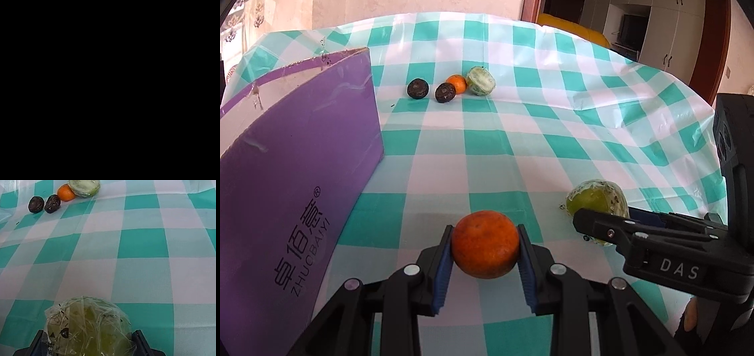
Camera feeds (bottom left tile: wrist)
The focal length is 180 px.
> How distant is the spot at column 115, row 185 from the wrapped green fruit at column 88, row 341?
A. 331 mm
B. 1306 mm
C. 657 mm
A.
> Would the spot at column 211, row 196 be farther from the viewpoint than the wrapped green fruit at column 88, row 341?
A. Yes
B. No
A.
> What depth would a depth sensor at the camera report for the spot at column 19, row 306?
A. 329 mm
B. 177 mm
B.
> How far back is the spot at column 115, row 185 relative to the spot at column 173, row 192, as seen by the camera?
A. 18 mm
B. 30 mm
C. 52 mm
C.
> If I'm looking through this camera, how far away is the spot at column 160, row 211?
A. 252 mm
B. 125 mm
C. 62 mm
A.
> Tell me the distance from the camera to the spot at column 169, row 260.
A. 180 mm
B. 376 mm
A.
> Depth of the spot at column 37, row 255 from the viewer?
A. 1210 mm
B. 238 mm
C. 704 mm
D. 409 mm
B.
